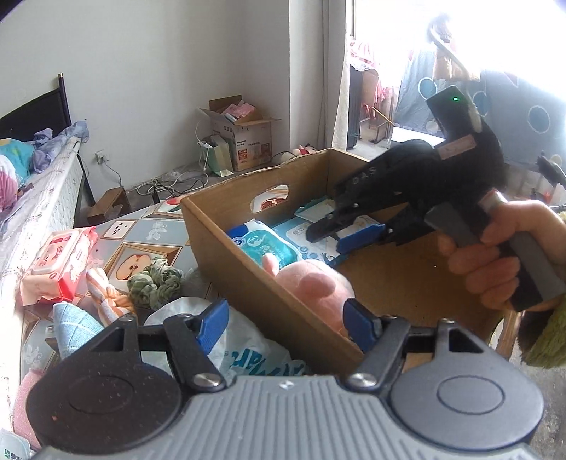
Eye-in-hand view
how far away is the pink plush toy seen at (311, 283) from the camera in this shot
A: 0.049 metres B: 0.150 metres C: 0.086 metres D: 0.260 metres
D
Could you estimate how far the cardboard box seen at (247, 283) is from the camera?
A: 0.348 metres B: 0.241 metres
B
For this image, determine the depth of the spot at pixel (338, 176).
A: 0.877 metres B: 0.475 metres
B
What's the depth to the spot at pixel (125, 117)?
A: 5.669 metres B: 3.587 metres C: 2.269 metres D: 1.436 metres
D
